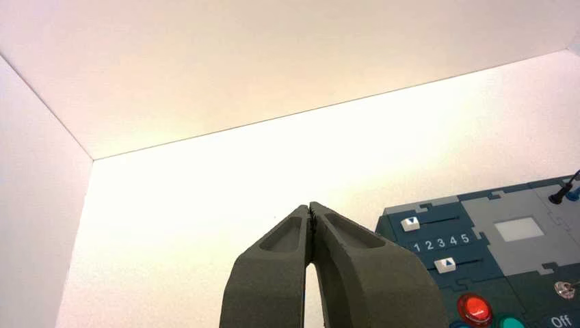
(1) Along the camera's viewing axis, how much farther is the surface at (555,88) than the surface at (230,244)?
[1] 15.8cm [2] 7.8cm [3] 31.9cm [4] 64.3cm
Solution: 1
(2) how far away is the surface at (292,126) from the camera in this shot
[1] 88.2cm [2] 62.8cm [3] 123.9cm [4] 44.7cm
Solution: 2
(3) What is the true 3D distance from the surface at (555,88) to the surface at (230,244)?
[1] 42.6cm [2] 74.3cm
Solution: 2
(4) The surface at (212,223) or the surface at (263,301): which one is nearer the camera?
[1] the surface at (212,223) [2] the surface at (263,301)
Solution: 2
